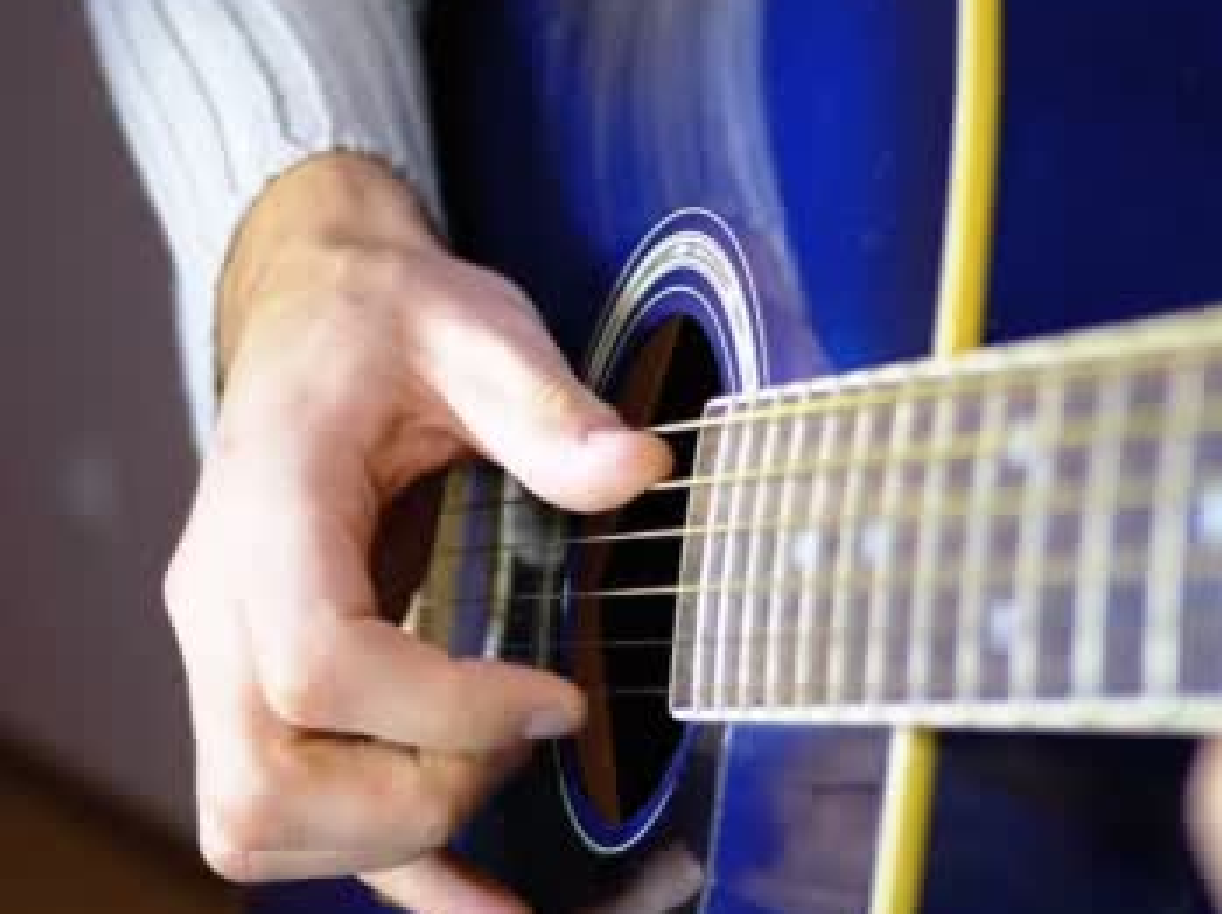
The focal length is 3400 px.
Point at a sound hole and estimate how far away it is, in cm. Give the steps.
Position in the image: (635, 590)
Opposite edges: (607, 824), (670, 320)
Apparent size = sqrt((670 - 607)^2 + (824 - 320)^2) = 508 px
Actual size ≈ 9.6 cm
Distance from the camera = focal length * actual size / apparent size = 3400 * 9.6 / 508 = 64.3 cm
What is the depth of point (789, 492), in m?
0.548
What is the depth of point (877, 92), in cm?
57.0
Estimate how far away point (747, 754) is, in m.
0.566
